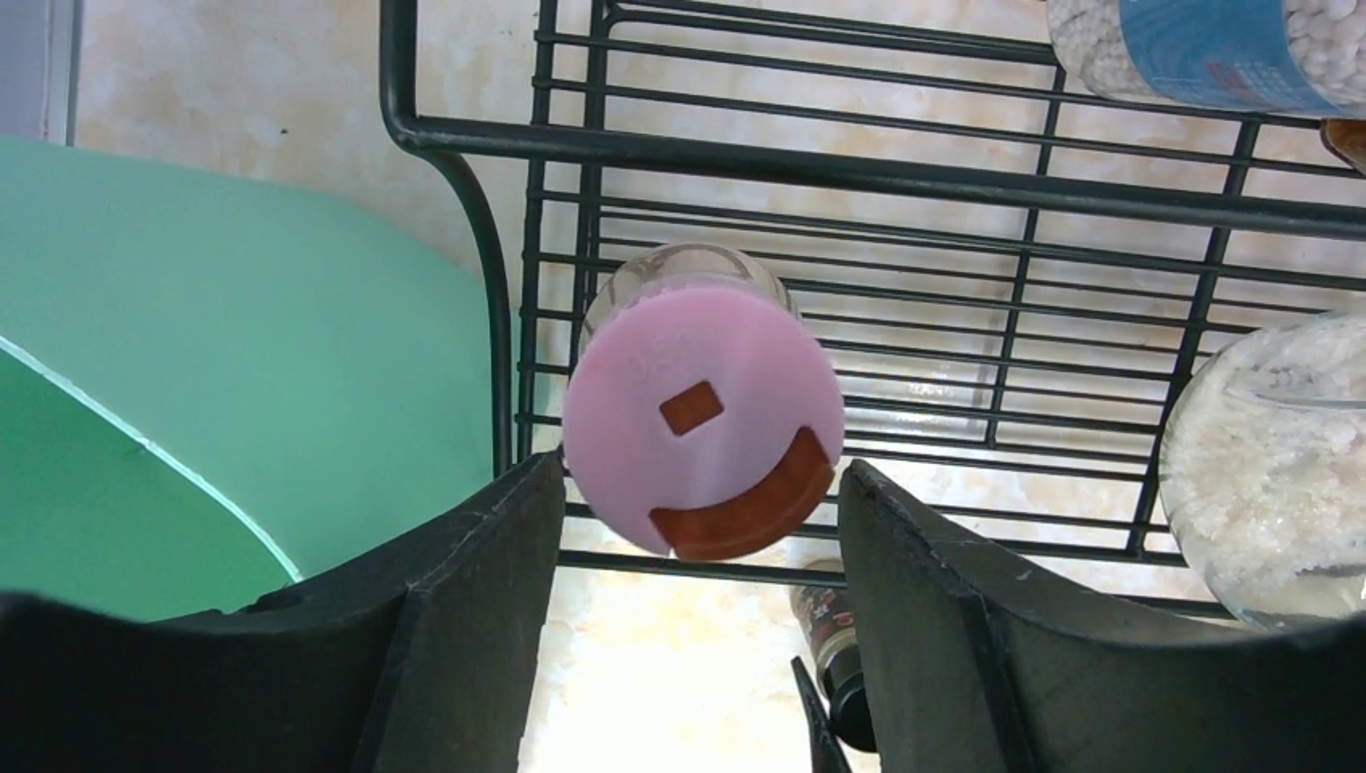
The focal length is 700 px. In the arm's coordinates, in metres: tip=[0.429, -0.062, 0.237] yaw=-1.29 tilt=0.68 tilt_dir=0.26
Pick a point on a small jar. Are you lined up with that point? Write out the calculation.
Small jar: pixel (704, 403)
Spot straight below the gripper: (694, 476)
Error right in the image ≈ 0.002 m
Error up in the image ≈ 0.023 m
Image right, in the arm's axes = (cos(yaw), sin(yaw)) = (cos(-1.29), sin(-1.29)) = (0.277, -0.961)
Image up, in the arm's axes = (-sin(yaw), cos(yaw)) = (0.961, 0.277)
Move = error right · image right + error up · image up = 0.002 · (0.277, -0.961) + 0.023 · (0.961, 0.277) = (0.023, 0.004) m
Goal = tip + move = (0.429, -0.062) + (0.023, 0.004) = (0.452, -0.058) m
Distance to move = √(0.023² + 0.004²) = 0.023 m
Lined up (within 0.02 m)? 0.023 ≥ 0.02, so no
